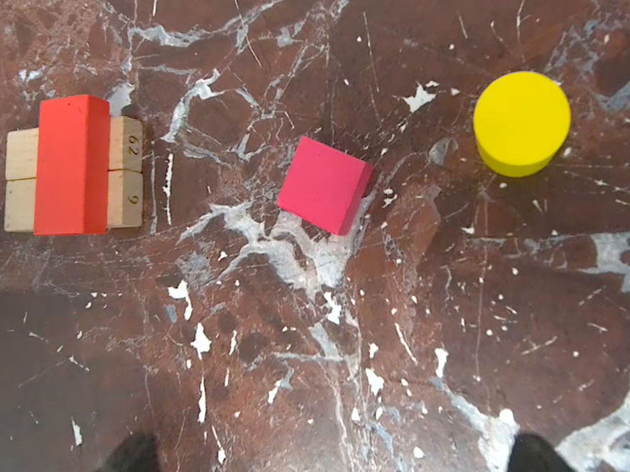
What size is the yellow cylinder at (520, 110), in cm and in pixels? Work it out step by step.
Real span ≈ 3.3 cm
Opposite edges: (513, 72), (532, 173)
Span in pixels = √((532 − 513)² + (173 − 72)²) = 103 px
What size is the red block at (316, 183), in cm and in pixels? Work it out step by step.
Real span ≈ 3.2 cm
Opposite edges: (289, 171), (359, 202)
Span in pixels = √((359 − 289)² + (202 − 171)²) = 77 px
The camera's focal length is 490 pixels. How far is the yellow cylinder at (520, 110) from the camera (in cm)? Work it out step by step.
Distance = focal length × real span / span in pixels = 490 × 3.3 / 103 = 15.7 cm
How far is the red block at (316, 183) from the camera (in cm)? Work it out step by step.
Distance = focal length × real span / span in pixels = 490 × 3.2 / 77 = 20.4 cm
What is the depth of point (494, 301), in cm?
18.8
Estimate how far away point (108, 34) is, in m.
0.26
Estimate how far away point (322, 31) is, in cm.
22.3
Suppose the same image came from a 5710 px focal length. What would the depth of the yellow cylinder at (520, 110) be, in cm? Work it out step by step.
Distance = focal length × real span / span in pixels = 5710 × 3.3 / 103 = 182.9 cm
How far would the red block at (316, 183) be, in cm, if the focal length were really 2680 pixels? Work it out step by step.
Distance = focal length × real span / span in pixels = 2680 × 3.2 / 77 = 111.4 cm
